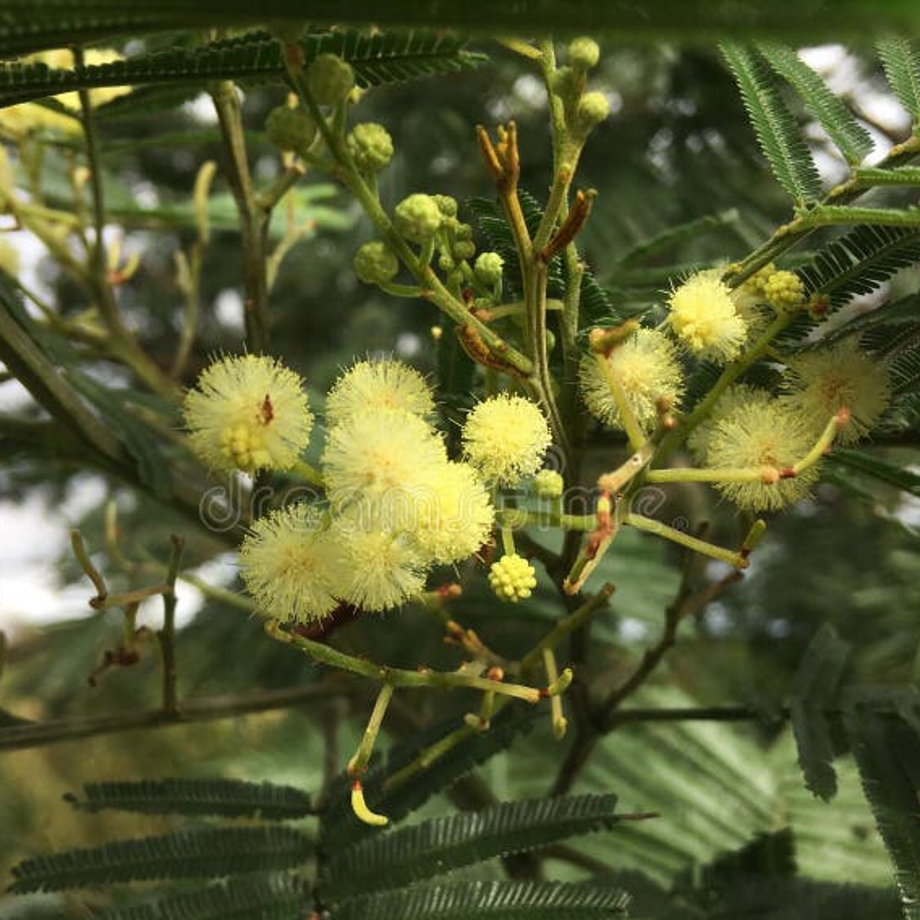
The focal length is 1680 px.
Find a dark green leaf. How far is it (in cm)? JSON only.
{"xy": [167, 857], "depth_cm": 16.7}
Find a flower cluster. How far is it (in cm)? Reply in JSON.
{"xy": [362, 481], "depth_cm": 13.3}
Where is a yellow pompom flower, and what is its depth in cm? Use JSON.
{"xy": [248, 415], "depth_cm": 13.4}
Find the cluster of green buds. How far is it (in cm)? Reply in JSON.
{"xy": [577, 88], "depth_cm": 13.1}
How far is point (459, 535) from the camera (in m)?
0.14
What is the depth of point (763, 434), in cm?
14.0
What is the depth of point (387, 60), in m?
0.13
